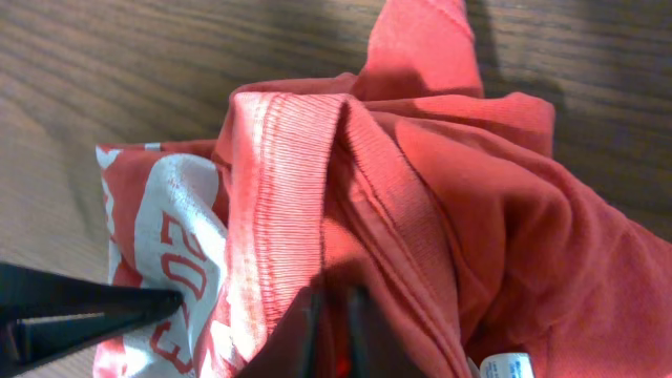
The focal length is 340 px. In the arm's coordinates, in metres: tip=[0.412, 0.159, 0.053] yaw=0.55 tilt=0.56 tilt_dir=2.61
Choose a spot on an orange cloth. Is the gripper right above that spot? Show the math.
Orange cloth: pixel (376, 177)
Where the gripper would land: (332, 312)
Offset right in the picture ≈ 0.012 m
Offset up in the picture ≈ 0.037 m
Picture right, in the arm's axes = (cos(yaw), sin(yaw)) = (cos(0.55), sin(0.55)) = (0.853, 0.523)
Picture up, in the arm's axes = (-sin(yaw), cos(yaw)) = (-0.523, 0.853)
Move = offset right × picture right + offset up × picture up = 0.012 × (0.853, 0.523) + 0.037 × (-0.523, 0.853) = (-0.009, 0.038) m
New position = tip + move = (0.412, 0.159) + (-0.009, 0.038) = (0.403, 0.197) m
Distance to move = √((-0.009)² + 0.038²) = 0.039 m
Lined up (within 0.02 m)? 0.039 ≥ 0.02, so no
